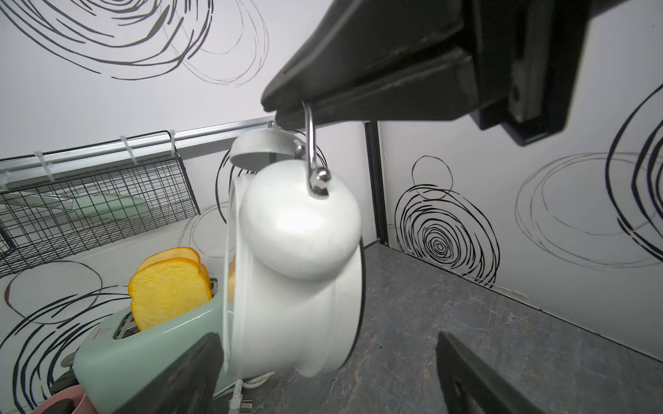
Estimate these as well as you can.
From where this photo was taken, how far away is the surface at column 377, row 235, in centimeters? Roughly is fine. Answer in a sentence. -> Relative to the camera, the surface at column 377, row 235 sits at a depth of 84 cm.
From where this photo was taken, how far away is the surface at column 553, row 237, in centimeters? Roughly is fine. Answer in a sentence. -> The depth of the surface at column 553, row 237 is 44 cm.
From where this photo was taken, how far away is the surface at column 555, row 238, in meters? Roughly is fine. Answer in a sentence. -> The surface at column 555, row 238 appears at a camera distance of 0.43 m.
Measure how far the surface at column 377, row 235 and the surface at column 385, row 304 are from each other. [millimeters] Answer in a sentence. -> The surface at column 385, row 304 lies at a distance from the surface at column 377, row 235 of about 331 mm.
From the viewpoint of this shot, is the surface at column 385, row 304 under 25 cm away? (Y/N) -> N
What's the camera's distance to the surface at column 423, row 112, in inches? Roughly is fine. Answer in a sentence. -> From the viewpoint of this photo, the surface at column 423, row 112 is 3 in away.
